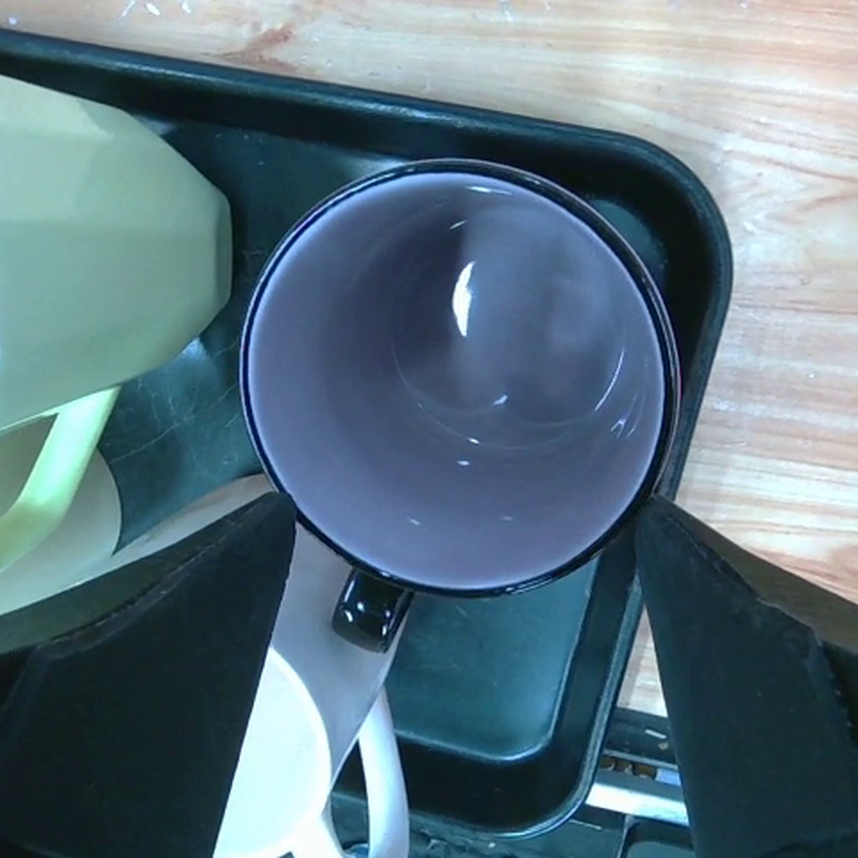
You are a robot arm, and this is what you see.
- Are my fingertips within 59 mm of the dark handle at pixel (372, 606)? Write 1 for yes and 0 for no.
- 1
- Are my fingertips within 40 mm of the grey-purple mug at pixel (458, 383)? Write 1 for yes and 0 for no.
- 0
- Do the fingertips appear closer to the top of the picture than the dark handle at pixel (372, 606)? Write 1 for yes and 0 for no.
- 1
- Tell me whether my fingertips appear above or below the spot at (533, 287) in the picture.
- below
